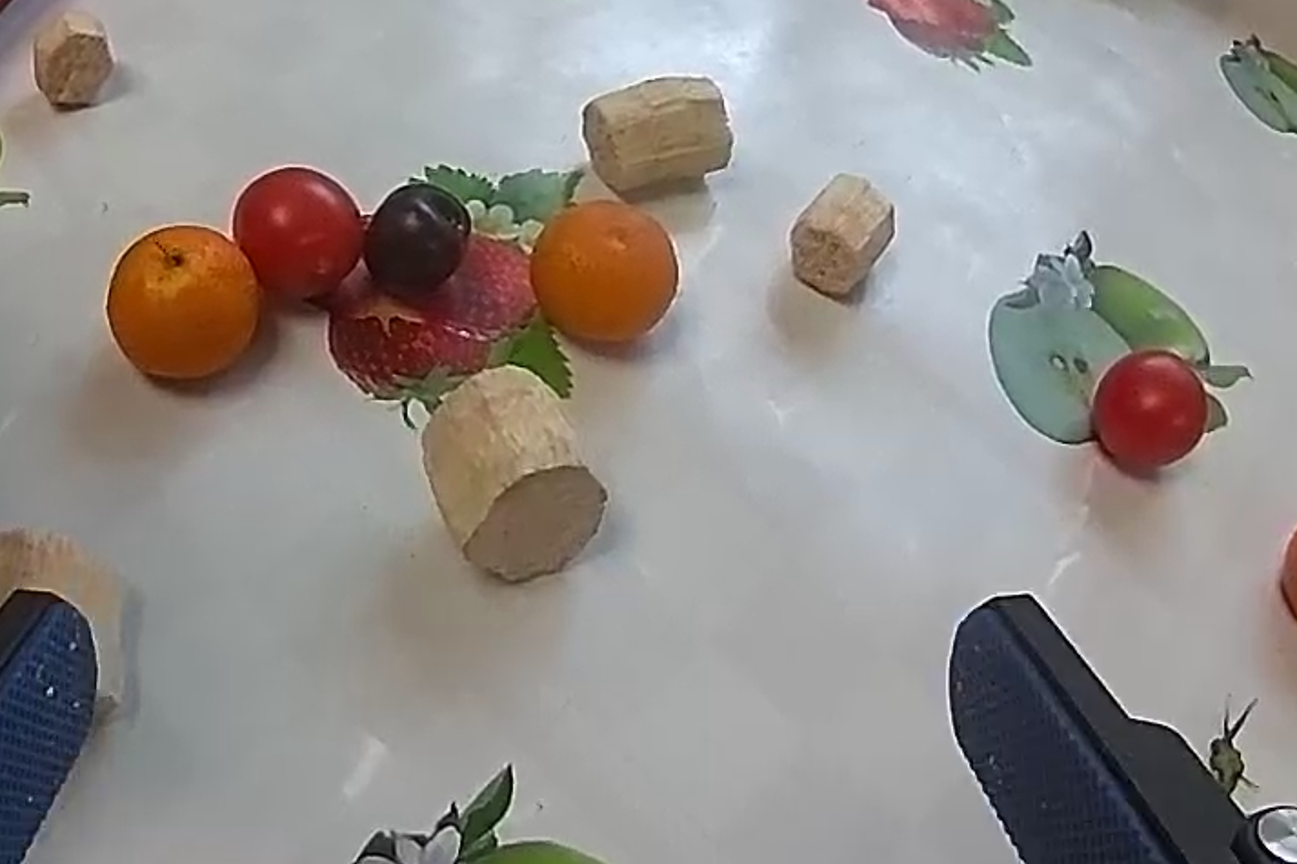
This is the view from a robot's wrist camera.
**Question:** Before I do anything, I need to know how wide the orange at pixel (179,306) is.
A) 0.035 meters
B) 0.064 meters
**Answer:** A) 0.035 meters

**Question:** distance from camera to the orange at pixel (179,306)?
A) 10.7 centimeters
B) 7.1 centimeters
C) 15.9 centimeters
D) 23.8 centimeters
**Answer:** D) 23.8 centimeters

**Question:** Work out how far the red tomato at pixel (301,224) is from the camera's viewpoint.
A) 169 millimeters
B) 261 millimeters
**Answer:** B) 261 millimeters

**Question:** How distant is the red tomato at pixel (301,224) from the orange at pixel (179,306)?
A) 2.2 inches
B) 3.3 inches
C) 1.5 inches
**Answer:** C) 1.5 inches

